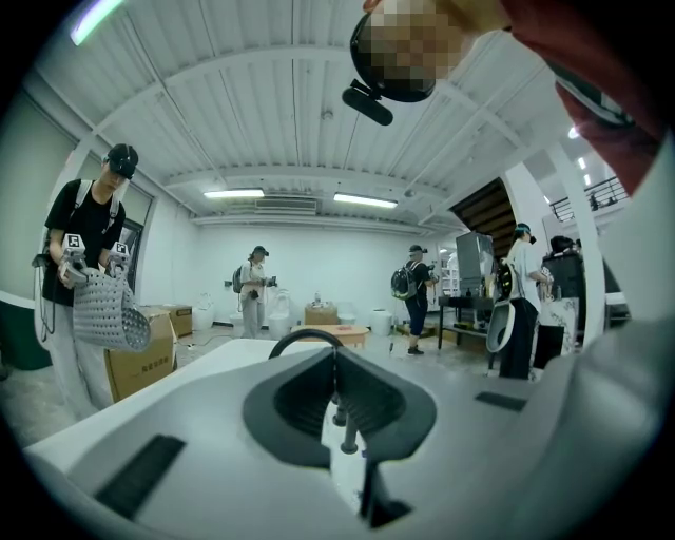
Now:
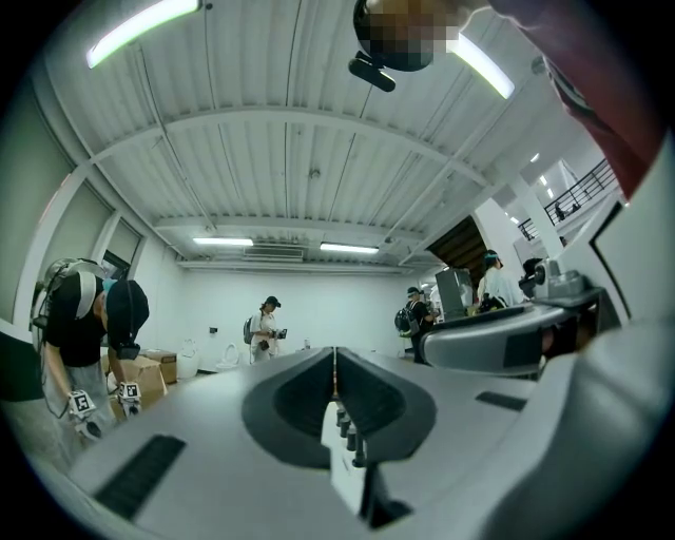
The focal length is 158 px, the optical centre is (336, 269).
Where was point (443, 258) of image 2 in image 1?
[467, 222]
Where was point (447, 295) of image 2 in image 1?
[465, 262]
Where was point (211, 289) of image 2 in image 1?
[225, 244]
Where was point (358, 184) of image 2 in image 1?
[376, 127]
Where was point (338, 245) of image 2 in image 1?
[353, 196]
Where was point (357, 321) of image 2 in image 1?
[369, 278]
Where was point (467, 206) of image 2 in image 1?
[498, 166]
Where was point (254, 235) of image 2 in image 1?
[265, 186]
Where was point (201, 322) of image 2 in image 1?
[216, 276]
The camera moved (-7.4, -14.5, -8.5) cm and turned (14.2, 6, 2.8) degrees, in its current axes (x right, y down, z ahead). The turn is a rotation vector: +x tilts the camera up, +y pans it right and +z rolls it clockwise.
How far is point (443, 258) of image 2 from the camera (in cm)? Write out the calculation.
In image 1: (467, 222)
Lens distortion: too large to triangulate
Depth by eye ≈ 343.2 cm
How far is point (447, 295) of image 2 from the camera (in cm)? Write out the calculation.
In image 1: (465, 262)
Lens distortion: too large to triangulate
Depth by eye ≈ 274.5 cm
